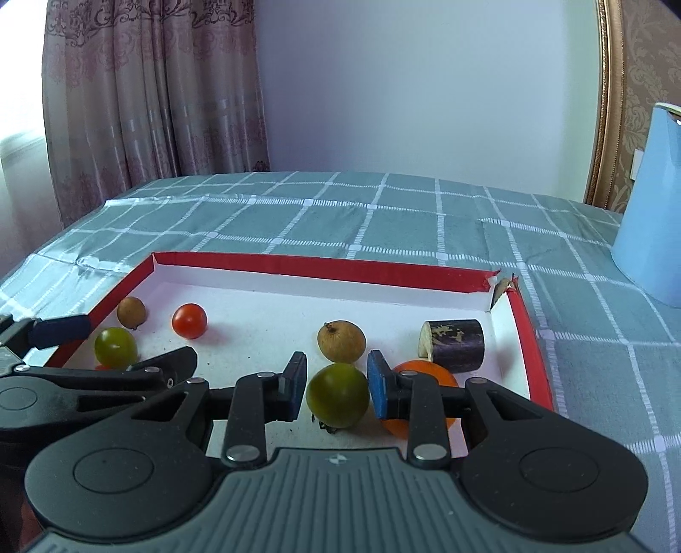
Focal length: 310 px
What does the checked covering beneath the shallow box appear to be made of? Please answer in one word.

Fabric

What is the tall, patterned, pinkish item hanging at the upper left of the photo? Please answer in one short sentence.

It is a curtain.

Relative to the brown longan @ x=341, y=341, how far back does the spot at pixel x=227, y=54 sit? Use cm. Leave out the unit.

76.6

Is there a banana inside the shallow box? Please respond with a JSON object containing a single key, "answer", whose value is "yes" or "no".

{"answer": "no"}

